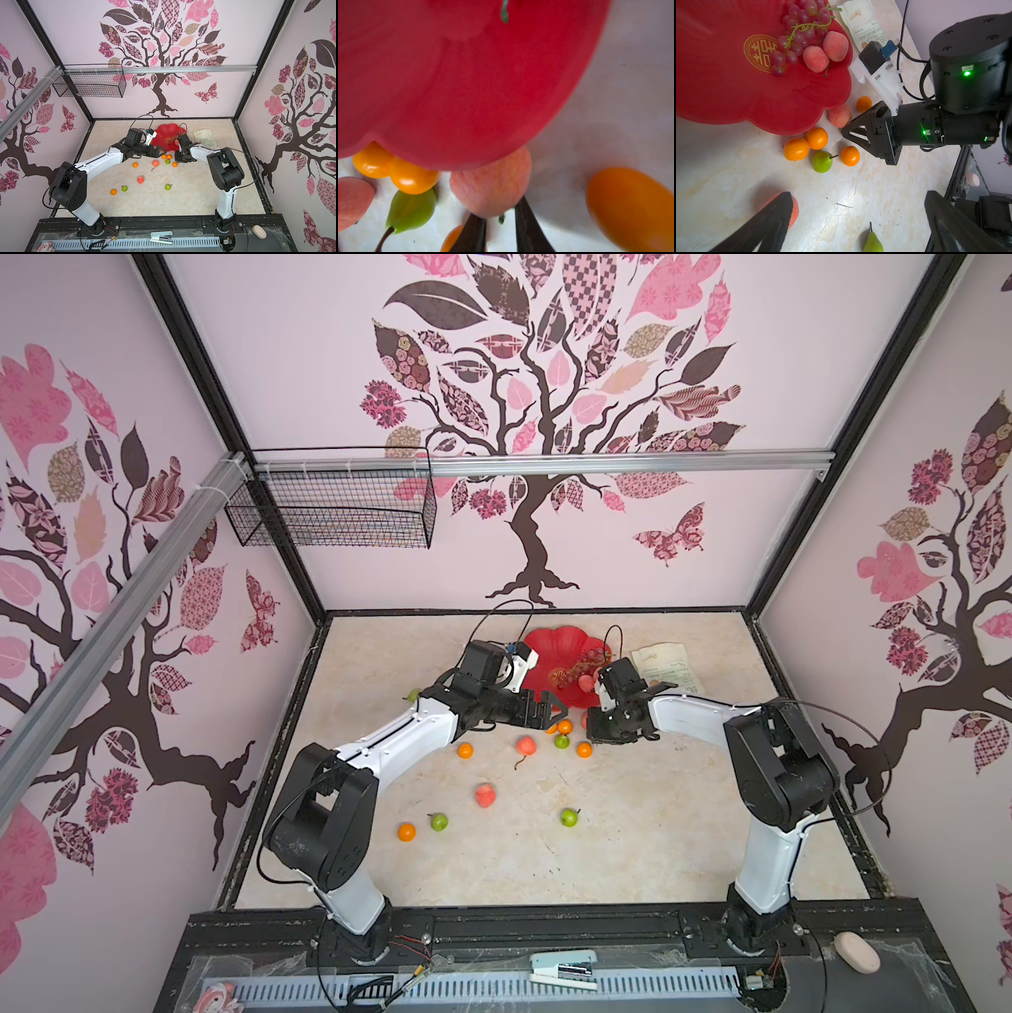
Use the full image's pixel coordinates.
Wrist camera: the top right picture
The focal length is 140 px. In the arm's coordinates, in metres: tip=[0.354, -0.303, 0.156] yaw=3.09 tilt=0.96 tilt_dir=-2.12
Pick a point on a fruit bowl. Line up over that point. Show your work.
Fruit bowl: pixel (719, 98)
Where the gripper would land: (800, 186)
Gap right in the image: about -0.106 m
Gap up in the image: about 0.092 m
Image right, in the arm's axes = (cos(yaw), sin(yaw)) = (cos(3.09), sin(3.09)) = (-0.999, 0.052)
Image up, in the arm's axes = (-sin(yaw), cos(yaw)) = (-0.052, -0.999)
Move = gap right * image right + gap up * image up = -0.106 * (-0.999, 0.052) + 0.092 * (-0.052, -0.999) = (0.101, -0.097) m
Target = tip + move = (0.354, -0.303) + (0.101, -0.097) = (0.455, -0.400) m
Distance to move = sqrt(0.101^2 + (-0.097)^2) = 0.140 m
Lined up to begin with (within 0.02 m)? 0.140 >= 0.02, so no
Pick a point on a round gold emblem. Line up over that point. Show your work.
Round gold emblem: pixel (761, 53)
Where the gripper would land: (800, 186)
Gap right in the image: about -0.080 m
Gap up in the image: about 0.176 m
Image right, in the arm's axes = (cos(yaw), sin(yaw)) = (cos(3.09), sin(3.09)) = (-0.999, 0.052)
Image up, in the arm's axes = (-sin(yaw), cos(yaw)) = (-0.052, -0.999)
Move = gap right * image right + gap up * image up = -0.080 * (-0.999, 0.052) + 0.176 * (-0.052, -0.999) = (0.071, -0.180) m
Target = tip + move = (0.354, -0.303) + (0.071, -0.180) = (0.425, -0.483) m
Distance to move = sqrt(0.071^2 + (-0.180)^2) = 0.193 m
Lined up to begin with (within 0.02 m)? 0.193 >= 0.02, so no
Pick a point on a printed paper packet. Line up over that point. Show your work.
Printed paper packet: pixel (863, 24)
Where the gripper would land: (800, 186)
Gap right in the image: about 0.101 m
Gap up in the image: about 0.342 m
Image right, in the arm's axes = (cos(yaw), sin(yaw)) = (cos(3.09), sin(3.09)) = (-0.999, 0.052)
Image up, in the arm's axes = (-sin(yaw), cos(yaw)) = (-0.052, -0.999)
Move = gap right * image right + gap up * image up = 0.101 * (-0.999, 0.052) + 0.342 * (-0.052, -0.999) = (-0.119, -0.336) m
Target = tip + move = (0.354, -0.303) + (-0.119, -0.336) = (0.235, -0.639) m
Distance to move = sqrt((-0.119)^2 + (-0.336)^2) = 0.356 m
Lined up to begin with (within 0.02 m)? 0.356 >= 0.02, so no
